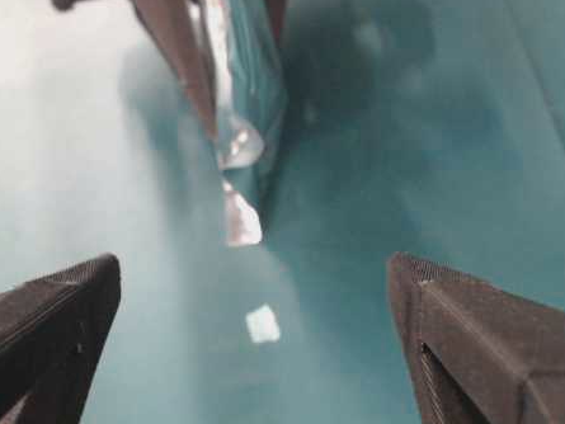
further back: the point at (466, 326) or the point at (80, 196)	the point at (80, 196)
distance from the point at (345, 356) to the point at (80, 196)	150 mm
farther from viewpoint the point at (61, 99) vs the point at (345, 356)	the point at (61, 99)
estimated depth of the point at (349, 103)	401 mm
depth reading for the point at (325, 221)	377 mm
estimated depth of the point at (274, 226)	379 mm
